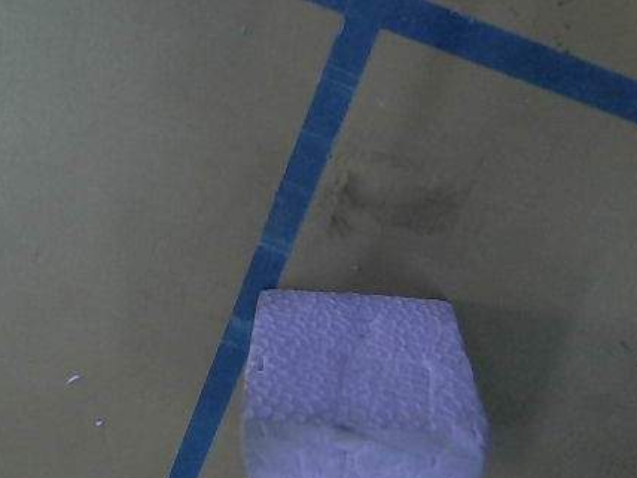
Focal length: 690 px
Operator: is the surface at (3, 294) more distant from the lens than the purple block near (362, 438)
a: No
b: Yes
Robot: b
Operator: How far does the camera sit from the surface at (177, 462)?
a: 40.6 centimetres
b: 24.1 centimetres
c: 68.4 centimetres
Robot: b
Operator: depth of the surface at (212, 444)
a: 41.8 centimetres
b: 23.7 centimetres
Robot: b
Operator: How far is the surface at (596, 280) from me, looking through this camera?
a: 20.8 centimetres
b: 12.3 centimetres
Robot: a
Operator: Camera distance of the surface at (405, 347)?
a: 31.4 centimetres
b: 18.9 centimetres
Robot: b
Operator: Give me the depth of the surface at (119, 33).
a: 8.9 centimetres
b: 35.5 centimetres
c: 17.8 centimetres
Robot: c
